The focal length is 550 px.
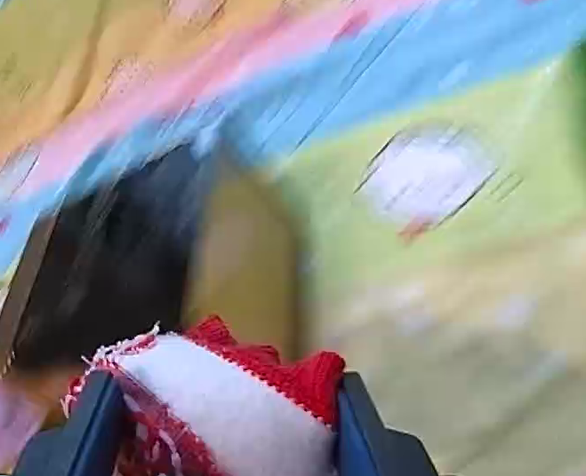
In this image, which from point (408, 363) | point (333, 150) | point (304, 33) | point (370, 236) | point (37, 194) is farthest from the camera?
point (37, 194)

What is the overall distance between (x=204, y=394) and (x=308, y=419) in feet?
0.064

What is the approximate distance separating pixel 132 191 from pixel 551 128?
233 millimetres

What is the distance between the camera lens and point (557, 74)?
0.301 meters

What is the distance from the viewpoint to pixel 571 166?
10.30 inches

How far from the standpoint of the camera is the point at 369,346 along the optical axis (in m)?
0.262

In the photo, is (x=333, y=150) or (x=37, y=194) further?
(x=37, y=194)

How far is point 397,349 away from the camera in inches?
9.99

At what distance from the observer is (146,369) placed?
9.9cm

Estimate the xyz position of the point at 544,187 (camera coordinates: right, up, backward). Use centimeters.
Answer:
(13.2, 2.6, -26.4)

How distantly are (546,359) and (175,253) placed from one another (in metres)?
0.165

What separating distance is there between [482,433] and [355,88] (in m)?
0.262

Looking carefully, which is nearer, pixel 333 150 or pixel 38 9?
pixel 333 150

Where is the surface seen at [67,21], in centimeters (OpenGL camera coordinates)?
(-26.7, 26.6, -58.5)

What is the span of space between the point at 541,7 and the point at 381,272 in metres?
0.236

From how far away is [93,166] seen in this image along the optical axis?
49.8cm

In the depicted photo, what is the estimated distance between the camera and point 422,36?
386mm

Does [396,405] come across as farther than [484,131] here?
No

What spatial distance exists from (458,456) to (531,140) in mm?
176

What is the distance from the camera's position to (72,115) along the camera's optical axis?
0.618m

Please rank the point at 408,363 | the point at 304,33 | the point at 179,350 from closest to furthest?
1. the point at 179,350
2. the point at 408,363
3. the point at 304,33

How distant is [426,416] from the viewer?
226 millimetres

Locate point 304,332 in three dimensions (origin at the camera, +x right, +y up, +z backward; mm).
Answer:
(6, -49, -282)
